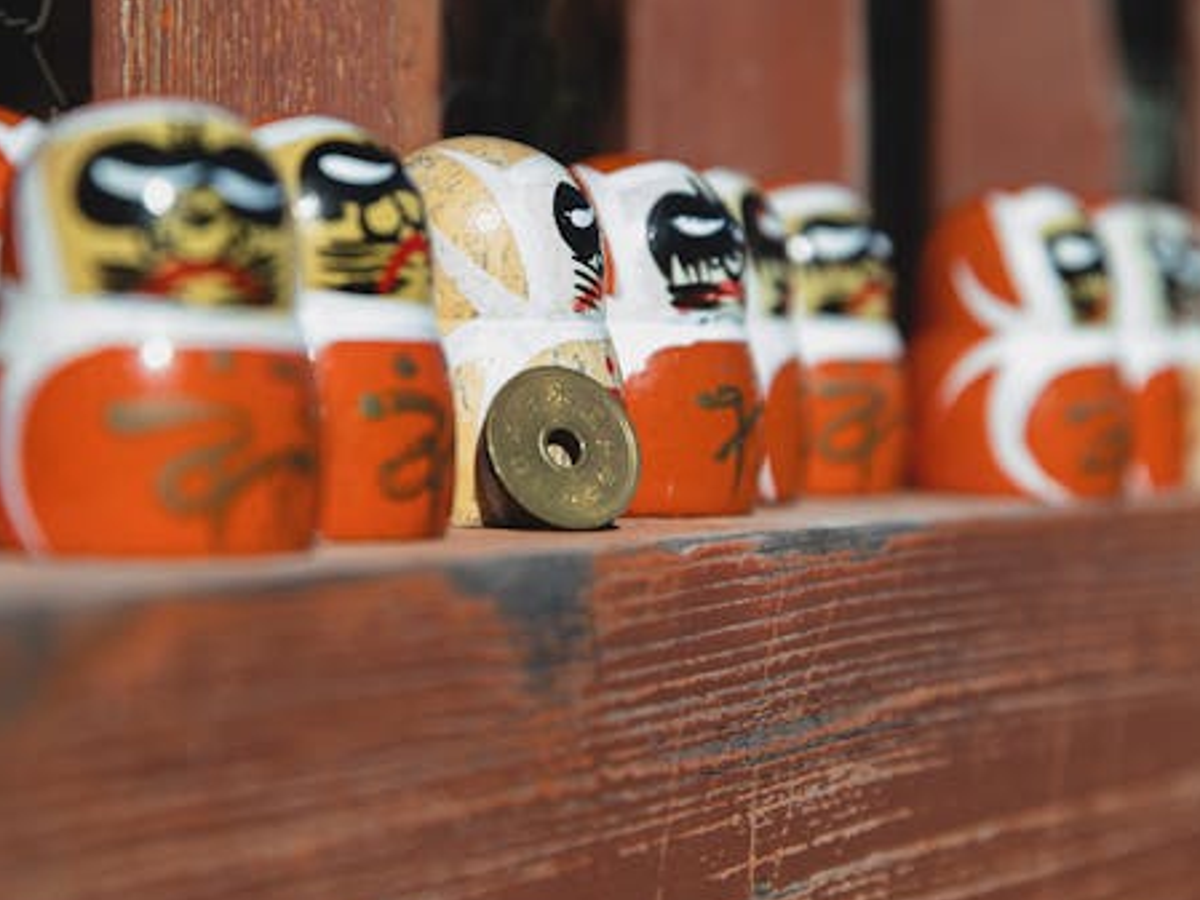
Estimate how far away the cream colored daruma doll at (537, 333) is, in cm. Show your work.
Edges: (500, 138), (554, 530)
True size ~ 5.2 cm
Size in pixels = sqrt((554 - 500)**2 + (530 - 138)**2) = 396 px
Focal length ~ 2290 px
Depth = focal length * true size / size in pixels = 2290 * 5.2 / 396 = 30.1 cm
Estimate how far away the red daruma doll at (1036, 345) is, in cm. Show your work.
Edges: (1038, 186), (1038, 503)
True size ~ 5.4 cm
Size in pixels = 503 - 186 = 317 px
Depth = focal length * true size / size in pixels = 2290 * 5.4 / 317 = 39.0 cm
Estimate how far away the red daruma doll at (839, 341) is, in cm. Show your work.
Edges: (829, 183), (865, 496)
True size ~ 5.2 cm
Size in pixels = sqrt((865 - 829)**2 + (496 - 183)**2) = 315 px
Depth = focal length * true size / size in pixels = 2290 * 5.2 / 315 = 37.8 cm
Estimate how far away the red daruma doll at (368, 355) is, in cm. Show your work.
Edges: (331, 116), (397, 541)
True size ~ 5.1 cm
Size in pixels = sqrt((397 - 331)**2 + (541 - 116)**2) = 430 px
Depth = focal length * true size / size in pixels = 2290 * 5.1 / 430 = 27.2 cm
